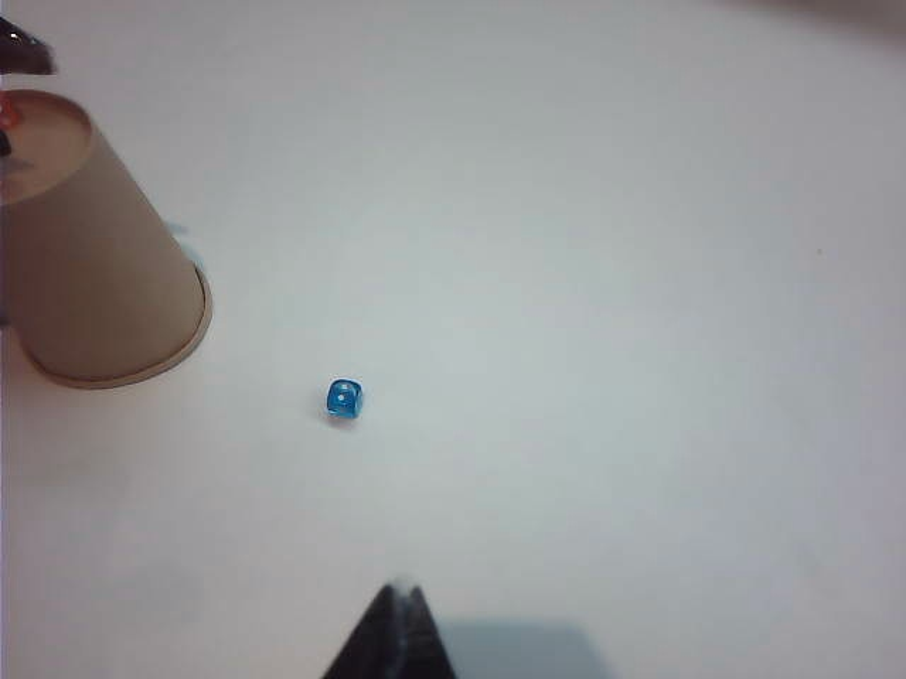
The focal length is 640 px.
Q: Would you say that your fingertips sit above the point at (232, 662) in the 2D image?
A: Yes.
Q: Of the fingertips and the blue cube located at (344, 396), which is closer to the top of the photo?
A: The blue cube located at (344, 396) is nearer the top of the photo than the fingertips.
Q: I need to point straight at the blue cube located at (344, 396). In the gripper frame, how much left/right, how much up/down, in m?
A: Move the gripper 0.039 m to the left and 0.069 m down.
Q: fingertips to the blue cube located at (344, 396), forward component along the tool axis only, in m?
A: Something like 0.139 m.
